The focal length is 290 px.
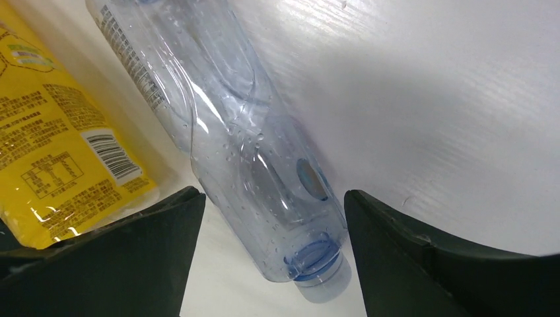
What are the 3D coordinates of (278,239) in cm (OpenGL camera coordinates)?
(0.0, -4.2, -14.6)

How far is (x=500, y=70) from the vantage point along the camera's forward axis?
0.452 feet

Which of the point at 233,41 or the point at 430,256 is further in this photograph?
the point at 233,41

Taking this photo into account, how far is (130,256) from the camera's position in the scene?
0.077 metres

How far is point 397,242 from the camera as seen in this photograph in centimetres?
8.5

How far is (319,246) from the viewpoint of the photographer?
0.149 meters

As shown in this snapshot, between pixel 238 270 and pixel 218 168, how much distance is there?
0.106 meters

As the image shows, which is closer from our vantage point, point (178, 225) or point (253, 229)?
point (178, 225)

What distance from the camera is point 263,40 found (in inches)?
6.04

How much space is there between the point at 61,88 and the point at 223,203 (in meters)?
0.103

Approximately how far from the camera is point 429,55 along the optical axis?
0.464 ft

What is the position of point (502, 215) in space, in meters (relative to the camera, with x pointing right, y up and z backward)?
(0.128, -0.033, -0.161)

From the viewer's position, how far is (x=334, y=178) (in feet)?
0.564

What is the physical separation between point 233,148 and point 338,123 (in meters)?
0.062

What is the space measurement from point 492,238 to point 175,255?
0.176m

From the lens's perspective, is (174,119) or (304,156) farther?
(304,156)

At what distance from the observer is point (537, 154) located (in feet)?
0.482

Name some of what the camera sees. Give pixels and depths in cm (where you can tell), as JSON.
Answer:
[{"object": "clear unlabelled bottle", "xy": [250, 145]}, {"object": "white tabletop", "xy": [429, 99], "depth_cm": 14.8}, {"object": "yellow-labelled bottle", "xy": [46, 131], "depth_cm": 13.2}]
